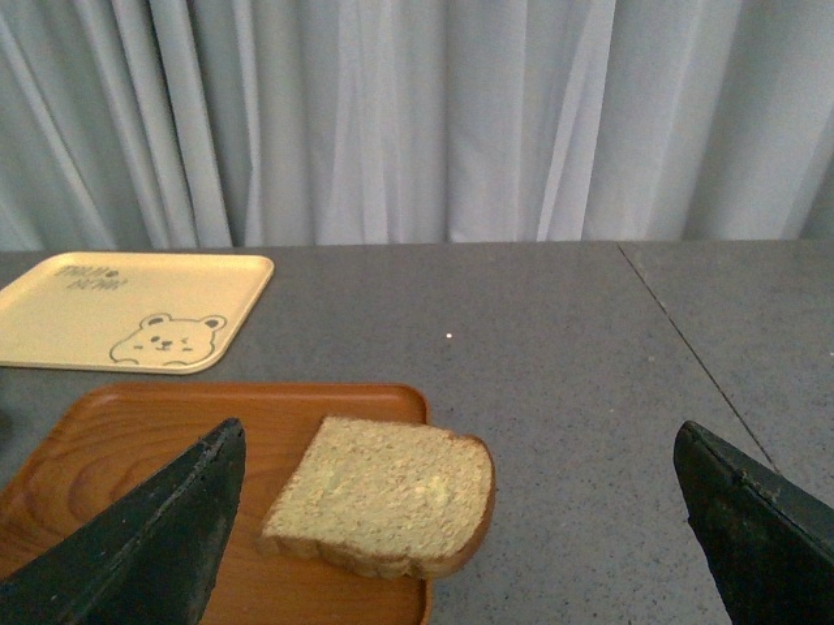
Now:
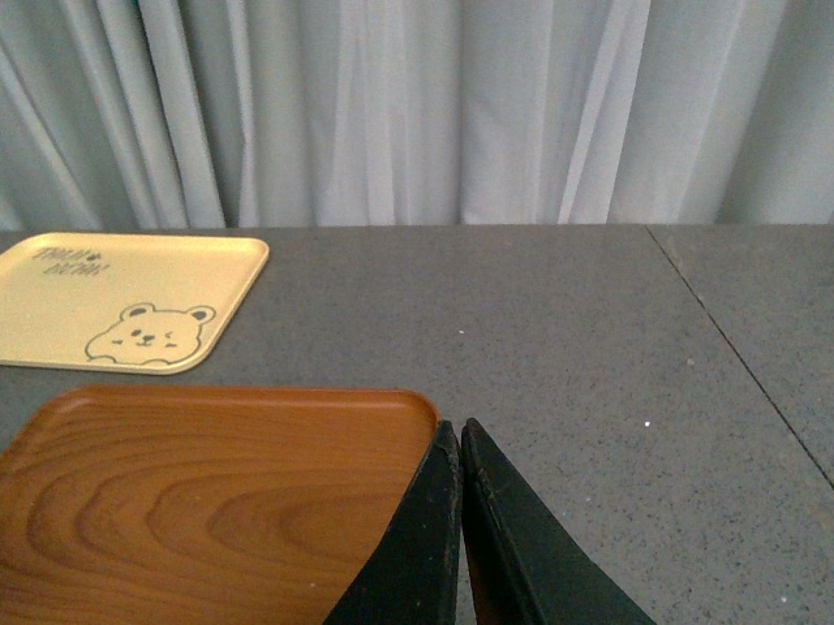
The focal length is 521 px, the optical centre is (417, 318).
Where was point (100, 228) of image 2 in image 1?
[117, 248]
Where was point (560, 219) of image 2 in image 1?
[539, 237]
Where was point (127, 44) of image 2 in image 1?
[148, 84]
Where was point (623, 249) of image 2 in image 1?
[595, 263]
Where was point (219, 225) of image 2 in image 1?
[227, 245]
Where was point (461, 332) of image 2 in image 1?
[449, 336]
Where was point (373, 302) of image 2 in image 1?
[369, 311]
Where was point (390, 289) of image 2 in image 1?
[384, 300]
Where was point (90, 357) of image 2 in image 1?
[114, 360]
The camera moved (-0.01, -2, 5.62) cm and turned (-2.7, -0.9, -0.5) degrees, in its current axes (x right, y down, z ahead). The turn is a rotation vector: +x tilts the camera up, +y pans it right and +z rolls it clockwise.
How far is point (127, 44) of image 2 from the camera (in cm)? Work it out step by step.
Same point in image 1: (148, 84)
Lens distortion: small
With the camera's turn undone = (148, 84) rotated by (2.7, 0.9, 0.5) degrees = (155, 54)
Shift in x = 155 - 127 = 28 px
Pixels from centre = 155 - 417 = -262 px
Depth = (focal length × move right - pixels from centre × move ahead) / shift = (521 × (-0.01) - (-262) × 5.62) / 28 = (-5.21 - (-1472.44)) / 28 = 1467.23 / 28 = 52.4 cm
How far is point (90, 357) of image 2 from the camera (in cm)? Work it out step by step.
Same point in image 1: (114, 360)
Lens distortion: small
With the camera's turn undone = (114, 360) rotated by (2.7, 0.9, 0.5) degrees = (125, 333)
Shift in x = 125 - 90 = 35 px
Pixels from centre = 125 - 417 = -292 px
Depth = (focal length × move right - pixels from centre × move ahead) / shift = (521 × (-0.01) - (-292) × 5.62) / 35 = (-5.21 - (-1641.04)) / 35 = 1635.83 / 35 = 46.7 cm
